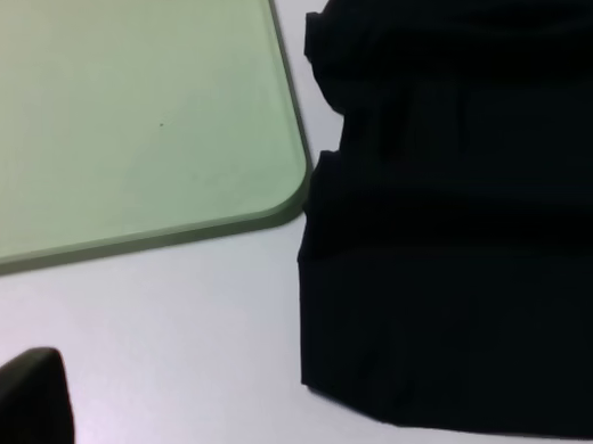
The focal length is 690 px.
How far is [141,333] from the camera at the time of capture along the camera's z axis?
0.379 metres

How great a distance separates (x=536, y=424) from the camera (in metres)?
0.346

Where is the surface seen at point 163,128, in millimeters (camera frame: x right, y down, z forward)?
(-83, -59, 440)

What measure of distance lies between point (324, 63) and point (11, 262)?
222 millimetres

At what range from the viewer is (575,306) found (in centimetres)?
36.8

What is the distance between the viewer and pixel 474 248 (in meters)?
0.390

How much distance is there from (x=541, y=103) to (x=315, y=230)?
16.2 centimetres

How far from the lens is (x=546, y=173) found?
404 mm

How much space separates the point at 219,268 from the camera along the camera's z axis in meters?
0.396

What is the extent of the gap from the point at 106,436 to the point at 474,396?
186 mm

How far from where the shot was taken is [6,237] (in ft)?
1.331

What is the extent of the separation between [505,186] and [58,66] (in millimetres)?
298

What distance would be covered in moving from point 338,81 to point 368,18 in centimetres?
4.3

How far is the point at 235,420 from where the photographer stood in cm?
35.5

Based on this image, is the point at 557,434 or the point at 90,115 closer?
the point at 557,434

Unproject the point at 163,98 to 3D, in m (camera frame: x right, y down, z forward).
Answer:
(-0.085, -0.080, 0.451)

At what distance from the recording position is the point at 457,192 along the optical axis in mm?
402

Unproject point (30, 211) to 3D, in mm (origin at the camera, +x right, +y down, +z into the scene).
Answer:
(-155, -6, 414)

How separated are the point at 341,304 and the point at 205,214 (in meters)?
0.096
